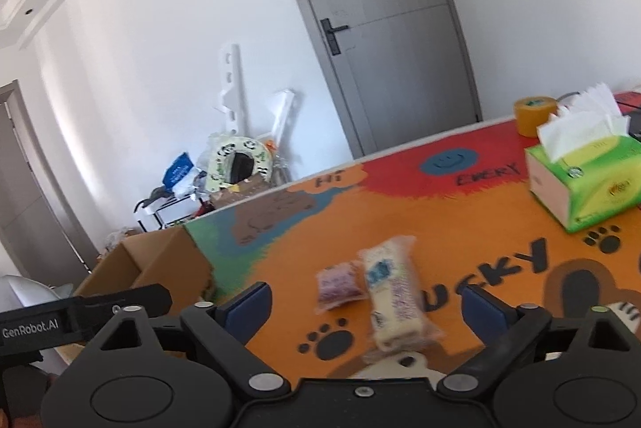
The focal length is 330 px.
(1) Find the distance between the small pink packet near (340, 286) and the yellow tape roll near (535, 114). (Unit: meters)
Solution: around 0.405 meters
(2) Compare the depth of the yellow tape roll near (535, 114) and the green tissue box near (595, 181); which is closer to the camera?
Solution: the green tissue box
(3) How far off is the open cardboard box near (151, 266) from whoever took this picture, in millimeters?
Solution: around 296 millimeters
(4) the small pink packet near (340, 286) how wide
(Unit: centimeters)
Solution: around 4.1 centimeters
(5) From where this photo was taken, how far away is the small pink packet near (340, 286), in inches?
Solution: around 11.8 inches
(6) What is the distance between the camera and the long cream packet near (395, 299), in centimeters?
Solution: around 25.1 centimeters
